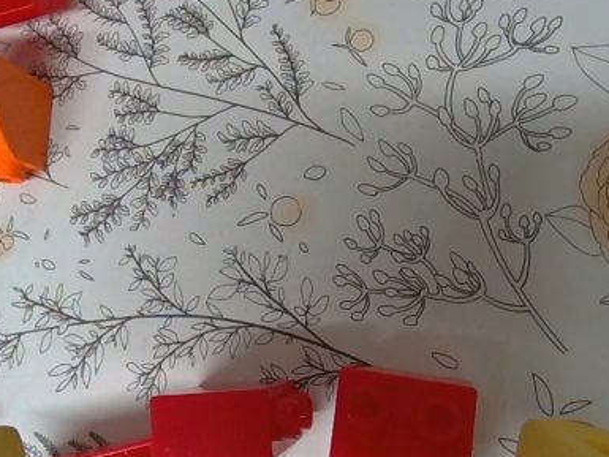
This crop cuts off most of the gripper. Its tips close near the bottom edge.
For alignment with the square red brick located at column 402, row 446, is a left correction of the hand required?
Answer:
no
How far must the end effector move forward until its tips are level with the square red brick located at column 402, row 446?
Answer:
about 1.4 in
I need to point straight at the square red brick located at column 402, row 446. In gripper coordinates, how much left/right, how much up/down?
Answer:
right 1.2 in, down 1.3 in
